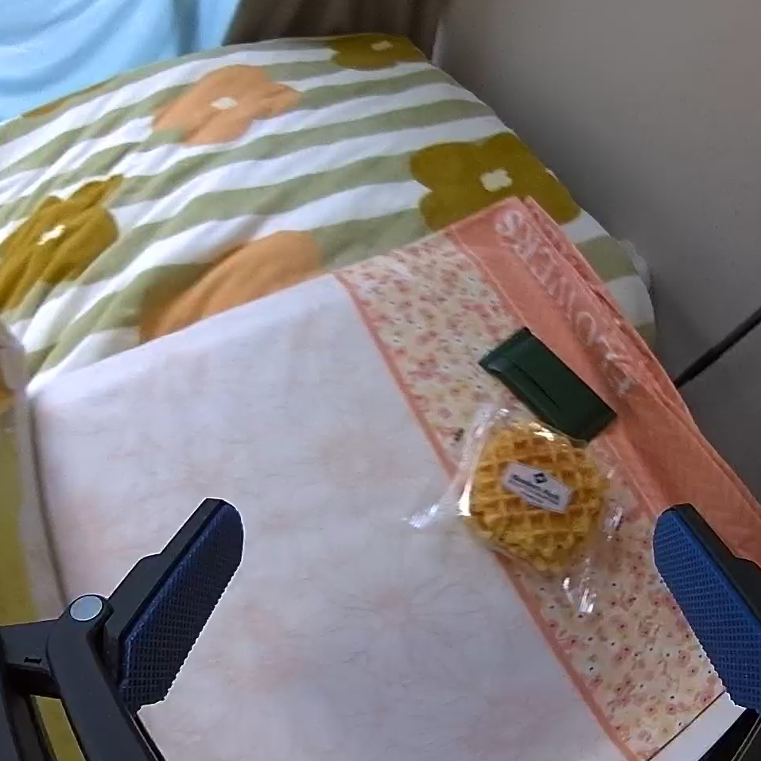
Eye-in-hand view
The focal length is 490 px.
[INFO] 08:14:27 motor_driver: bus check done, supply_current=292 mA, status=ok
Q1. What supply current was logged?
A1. 292 mA

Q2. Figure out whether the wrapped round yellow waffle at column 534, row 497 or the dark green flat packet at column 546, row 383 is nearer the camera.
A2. The wrapped round yellow waffle.

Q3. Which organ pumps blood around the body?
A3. The heart

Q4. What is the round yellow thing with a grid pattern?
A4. A waffle in clear wrapping

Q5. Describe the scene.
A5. A two-fingered gripper with blue pads is held over a folded white and pink floral cloth. A waffle in clear wrapping and a flat dark green packet lie on the cloth. Behind them is green and white striped bedding with large flowers, next to a plain wall.

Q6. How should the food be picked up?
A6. Gently, so it doesn't get crushed

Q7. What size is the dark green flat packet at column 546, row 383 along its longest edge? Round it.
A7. Approx. 10 cm.

